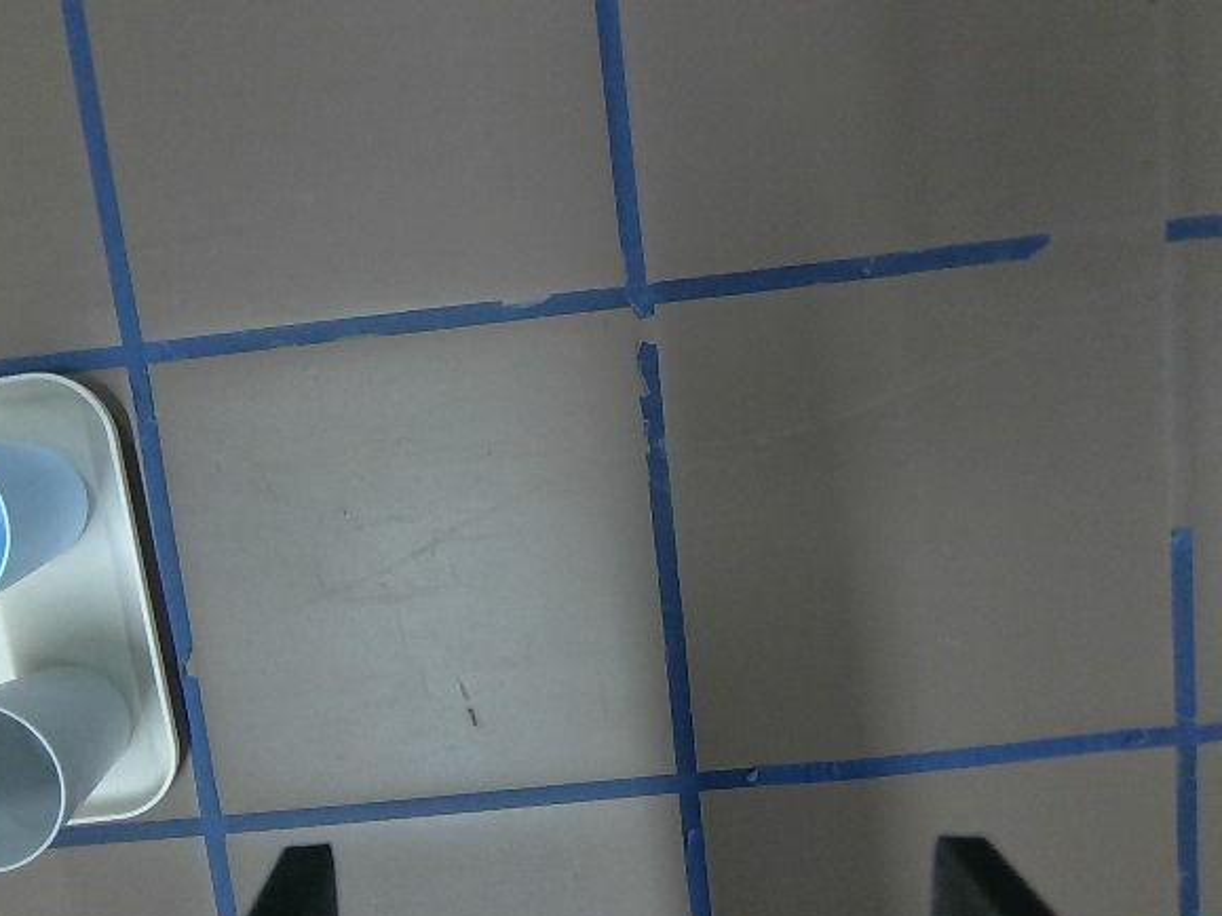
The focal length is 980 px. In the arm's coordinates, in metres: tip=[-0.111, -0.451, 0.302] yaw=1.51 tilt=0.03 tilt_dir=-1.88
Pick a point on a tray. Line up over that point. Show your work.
Tray: pixel (79, 611)
Spot straight below the gripper: (603, 561)
Offset right in the image ≈ -0.256 m
Offset up in the image ≈ -0.020 m
Image right, in the arm's axes = (cos(yaw), sin(yaw)) = (cos(1.51), sin(1.51)) = (0.061, 0.998)
Image up, in the arm's axes = (-sin(yaw), cos(yaw)) = (-0.998, 0.061)
Move = offset right * image right + offset up * image up = -0.256 * (0.061, 0.998) + (-0.020) * (-0.998, 0.061) = (0.004, -0.257) m
New position = tip + move = (-0.111, -0.451) + (0.004, -0.257) = (-0.107, -0.708) m
Length of the move = sqrt(0.004^2 + (-0.257)^2) = 0.257 m
Already lined up (within 0.02 m)? 0.257 >= 0.02, so no
